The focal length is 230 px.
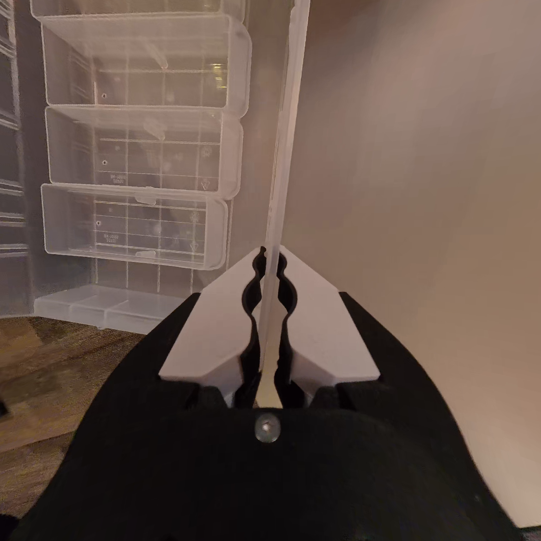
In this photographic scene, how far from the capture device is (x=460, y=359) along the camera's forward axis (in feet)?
0.720

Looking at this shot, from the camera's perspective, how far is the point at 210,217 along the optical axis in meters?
0.212

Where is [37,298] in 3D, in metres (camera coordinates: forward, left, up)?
(0.208, 0.213, -0.026)

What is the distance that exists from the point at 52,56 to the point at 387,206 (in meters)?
0.320

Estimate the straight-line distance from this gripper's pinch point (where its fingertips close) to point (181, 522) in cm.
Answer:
12.9

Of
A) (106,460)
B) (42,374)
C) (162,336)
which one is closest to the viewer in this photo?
(106,460)

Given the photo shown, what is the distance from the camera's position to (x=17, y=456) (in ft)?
4.373

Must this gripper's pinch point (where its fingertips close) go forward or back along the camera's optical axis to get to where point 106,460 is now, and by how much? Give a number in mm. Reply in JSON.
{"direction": "back", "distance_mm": 108}

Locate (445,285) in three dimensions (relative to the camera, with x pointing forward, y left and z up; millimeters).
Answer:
(208, -160, -13)

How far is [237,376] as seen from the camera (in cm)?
7.0

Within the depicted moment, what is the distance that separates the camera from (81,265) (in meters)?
0.235

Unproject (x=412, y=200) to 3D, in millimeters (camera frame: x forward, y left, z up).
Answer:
(197, -123, 61)

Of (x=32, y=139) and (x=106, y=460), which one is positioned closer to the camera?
(x=106, y=460)

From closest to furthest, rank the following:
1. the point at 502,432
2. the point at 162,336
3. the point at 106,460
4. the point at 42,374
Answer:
the point at 106,460 < the point at 162,336 < the point at 502,432 < the point at 42,374

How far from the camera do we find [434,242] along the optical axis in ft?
0.662

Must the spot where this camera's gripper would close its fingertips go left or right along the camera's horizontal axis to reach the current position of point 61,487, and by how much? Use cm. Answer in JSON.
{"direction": "left", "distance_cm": 4.1}

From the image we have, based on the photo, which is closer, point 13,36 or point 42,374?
point 13,36

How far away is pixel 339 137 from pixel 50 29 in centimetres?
25.9

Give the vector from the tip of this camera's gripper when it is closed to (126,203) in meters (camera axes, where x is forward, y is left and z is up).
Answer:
(0.065, 0.139, 0.049)

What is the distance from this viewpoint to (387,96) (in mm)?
184

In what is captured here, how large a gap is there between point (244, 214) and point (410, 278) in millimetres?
166

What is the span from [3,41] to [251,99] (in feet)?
0.627

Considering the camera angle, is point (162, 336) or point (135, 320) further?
point (135, 320)

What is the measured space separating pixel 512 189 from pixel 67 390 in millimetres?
1756

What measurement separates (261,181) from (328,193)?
6.2 centimetres

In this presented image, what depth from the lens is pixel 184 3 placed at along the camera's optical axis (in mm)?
189

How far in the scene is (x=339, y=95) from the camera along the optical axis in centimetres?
18.8
